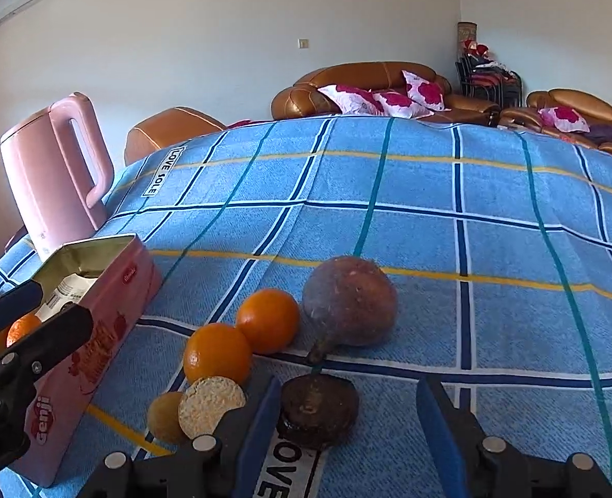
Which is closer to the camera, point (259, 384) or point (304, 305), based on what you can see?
point (259, 384)

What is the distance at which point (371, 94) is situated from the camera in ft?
7.44

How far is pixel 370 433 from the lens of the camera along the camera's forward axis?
0.12 metres

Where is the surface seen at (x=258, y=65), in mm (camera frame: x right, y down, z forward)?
(-426, -1494, 2246)

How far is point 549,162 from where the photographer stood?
0.827ft

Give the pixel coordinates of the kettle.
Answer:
(59, 171)

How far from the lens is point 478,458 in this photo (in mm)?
58

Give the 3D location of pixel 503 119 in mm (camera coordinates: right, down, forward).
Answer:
(1895, -1397, 2545)

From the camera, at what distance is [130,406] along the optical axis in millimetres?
151

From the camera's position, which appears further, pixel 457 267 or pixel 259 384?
pixel 457 267

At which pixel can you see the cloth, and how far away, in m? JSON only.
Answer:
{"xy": [523, 315], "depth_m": 0.154}

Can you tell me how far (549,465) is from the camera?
49mm

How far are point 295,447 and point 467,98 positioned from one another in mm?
3629

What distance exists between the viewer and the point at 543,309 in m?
0.15

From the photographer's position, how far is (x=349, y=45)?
2.56 meters

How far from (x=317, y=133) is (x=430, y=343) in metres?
0.29

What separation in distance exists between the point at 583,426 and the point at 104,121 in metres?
2.51

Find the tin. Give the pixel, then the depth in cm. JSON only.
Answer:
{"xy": [99, 337], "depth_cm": 17.9}

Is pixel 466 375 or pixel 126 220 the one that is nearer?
pixel 466 375

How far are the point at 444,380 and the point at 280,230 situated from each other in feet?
0.61
